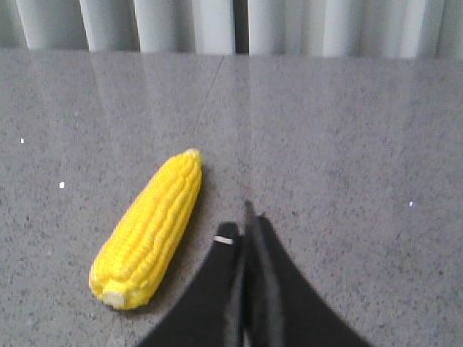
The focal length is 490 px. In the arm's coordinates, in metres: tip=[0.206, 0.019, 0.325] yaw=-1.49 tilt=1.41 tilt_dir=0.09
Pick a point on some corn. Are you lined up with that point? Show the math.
Corn: at (149, 230)
Going straight down, the gripper lands: below the image
Error right in the image ~ -0.083 m
Error up in the image ~ 0.195 m
Image right, in the arm's axes = (cos(yaw), sin(yaw)) = (cos(-1.49), sin(-1.49)) = (0.081, -0.997)
Image up, in the arm's axes = (-sin(yaw), cos(yaw)) = (0.997, 0.081)
Move = error right * image right + error up * image up = -0.083 * (0.081, -0.997) + 0.195 * (0.997, 0.081) = (0.188, 0.099) m
New position = tip + move = (0.206, 0.019) + (0.188, 0.099) = (0.394, 0.118) m
Distance to move = sqrt(0.188**2 + 0.099**2) = 0.212 m
Lined up (within 0.02 m)? 0.212 >= 0.02, so no
